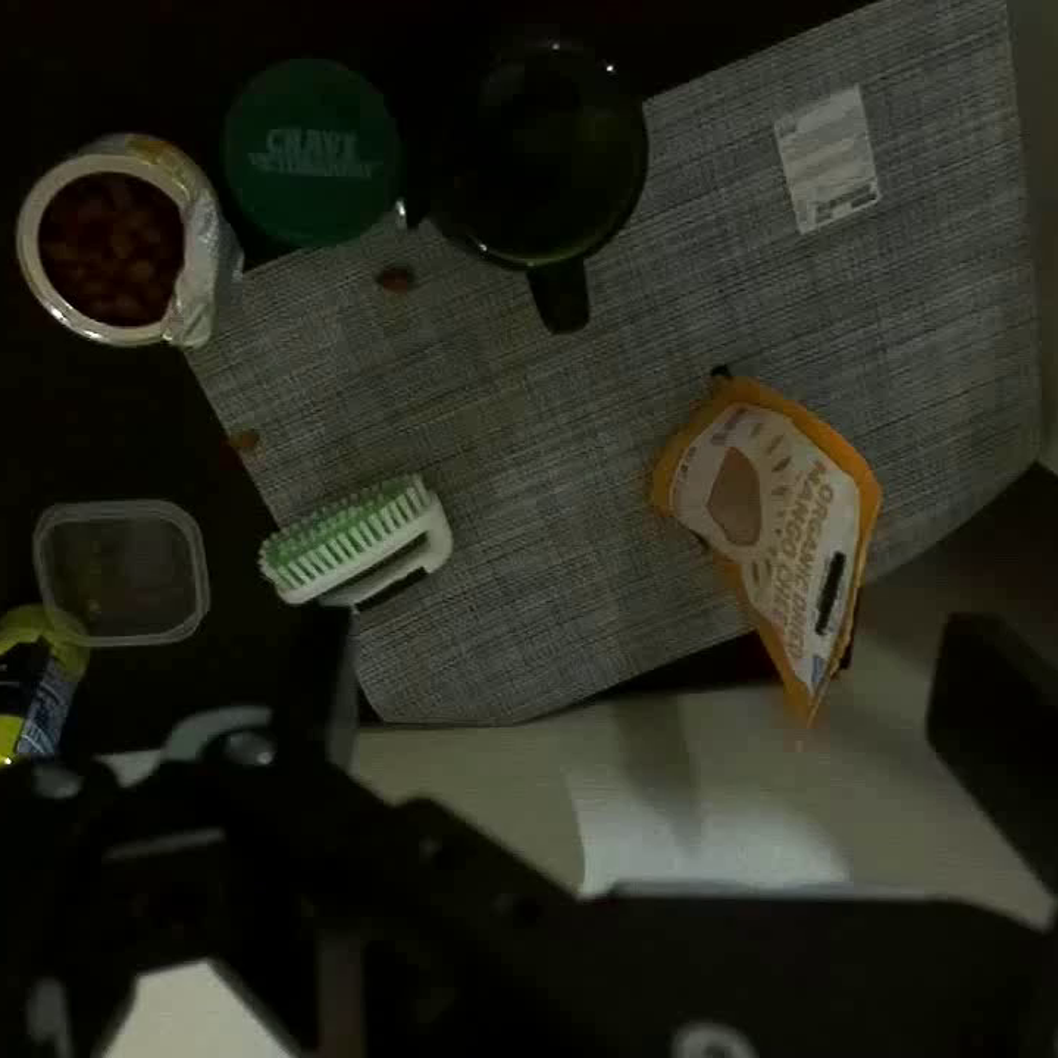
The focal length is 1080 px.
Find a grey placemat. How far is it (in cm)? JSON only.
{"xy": [872, 313], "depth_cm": 58.8}
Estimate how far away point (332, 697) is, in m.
0.130
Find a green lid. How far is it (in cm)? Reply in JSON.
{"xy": [309, 134], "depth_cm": 51.3}
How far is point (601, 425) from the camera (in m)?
0.603
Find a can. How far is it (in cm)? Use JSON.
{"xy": [28, 666], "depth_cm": 57.4}
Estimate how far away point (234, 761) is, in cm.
11.2
